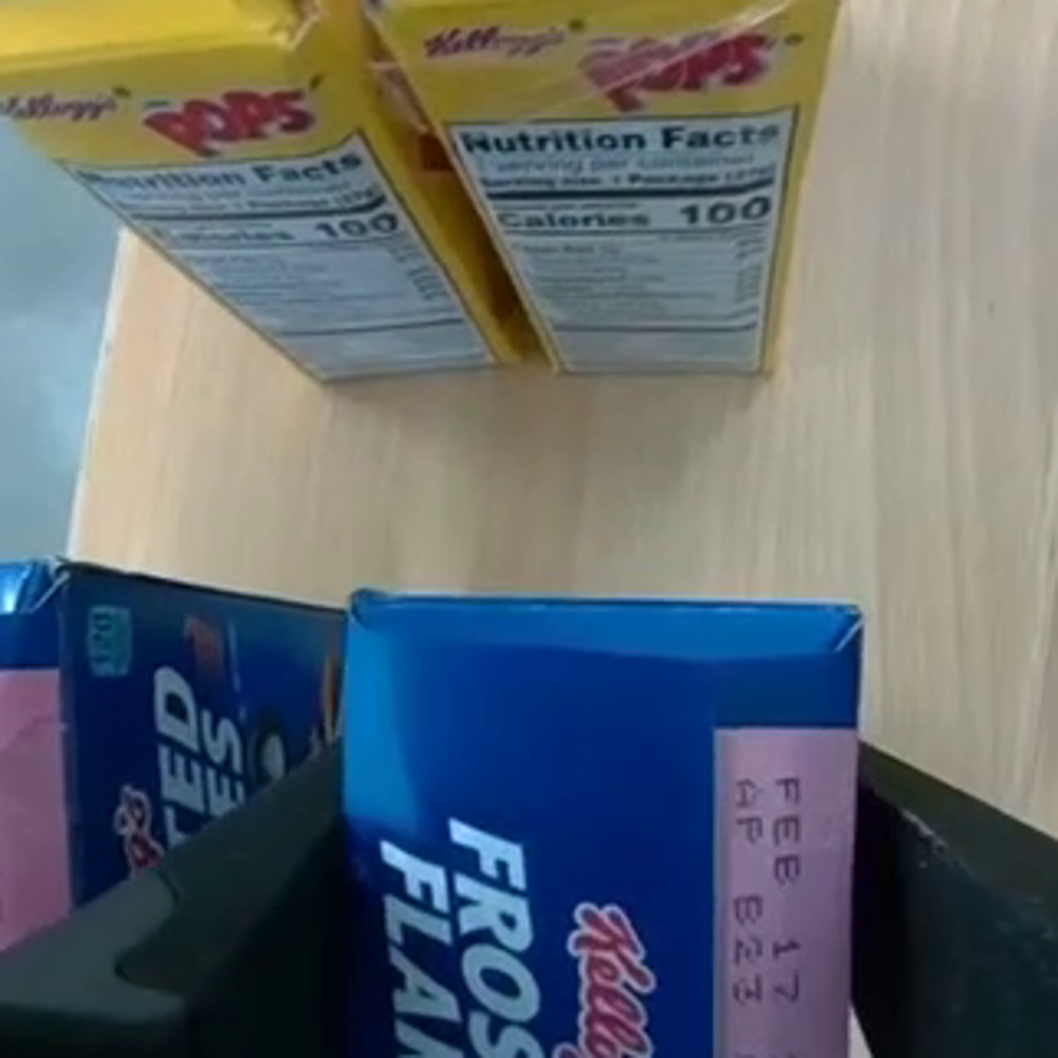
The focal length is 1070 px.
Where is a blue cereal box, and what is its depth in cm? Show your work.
Pixel: (606, 744)
Endpoints: (354, 888), (850, 892)
Size in the image = sqrt((850 - 354)^2 + (892 - 888)^2) = 496 px
Actual size: about 3.8 cm
Depth = focal length * actual size / size in the image = 1070 * 3.8 / 496 = 8.2 cm
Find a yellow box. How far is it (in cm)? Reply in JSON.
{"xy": [202, 103], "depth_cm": 10.7}
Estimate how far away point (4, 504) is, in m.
1.330
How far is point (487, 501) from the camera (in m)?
0.211
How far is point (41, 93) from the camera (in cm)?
10.5
